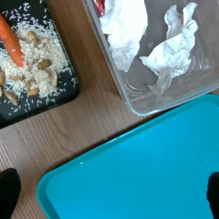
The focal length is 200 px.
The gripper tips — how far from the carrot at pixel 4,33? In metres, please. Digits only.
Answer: 0.329
